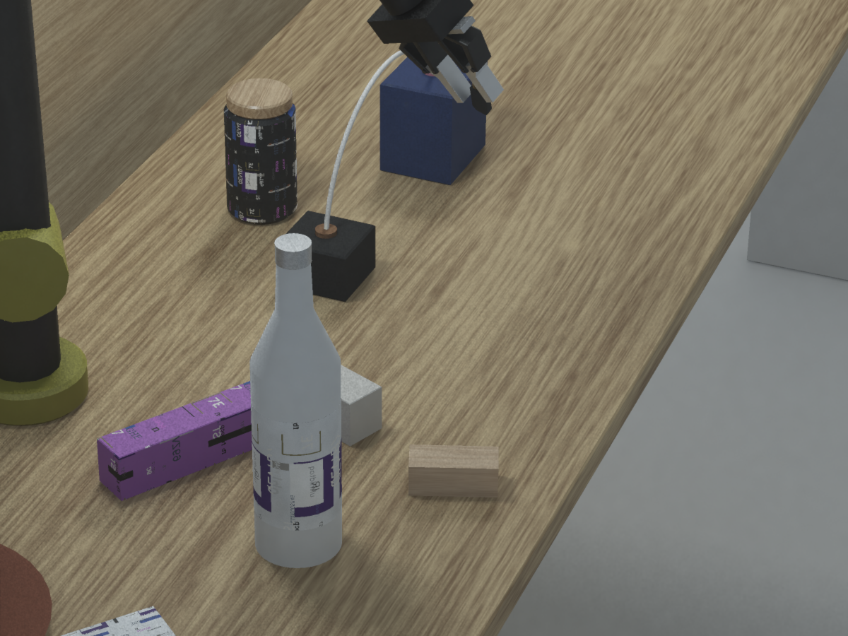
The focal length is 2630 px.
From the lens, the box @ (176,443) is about 235 cm away.
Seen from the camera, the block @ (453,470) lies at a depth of 233 cm.
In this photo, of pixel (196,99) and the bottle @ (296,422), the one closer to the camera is the bottle @ (296,422).
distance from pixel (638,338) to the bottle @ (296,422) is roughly 52 cm
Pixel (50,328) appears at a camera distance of 243 cm.
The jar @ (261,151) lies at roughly 271 cm from the camera.
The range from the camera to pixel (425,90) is 280 cm.
